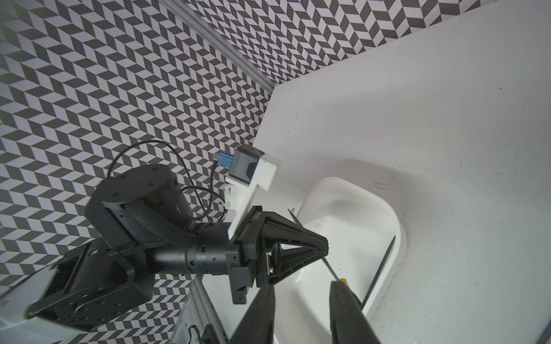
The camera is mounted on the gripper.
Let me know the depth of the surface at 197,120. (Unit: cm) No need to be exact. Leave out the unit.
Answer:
62
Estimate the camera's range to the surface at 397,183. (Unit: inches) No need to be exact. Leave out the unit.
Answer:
11
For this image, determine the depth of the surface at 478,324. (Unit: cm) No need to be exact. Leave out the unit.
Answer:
19
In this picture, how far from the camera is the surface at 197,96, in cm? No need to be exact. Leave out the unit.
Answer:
61
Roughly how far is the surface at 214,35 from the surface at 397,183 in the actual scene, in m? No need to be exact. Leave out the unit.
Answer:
0.65
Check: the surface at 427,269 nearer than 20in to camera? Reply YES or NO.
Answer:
YES
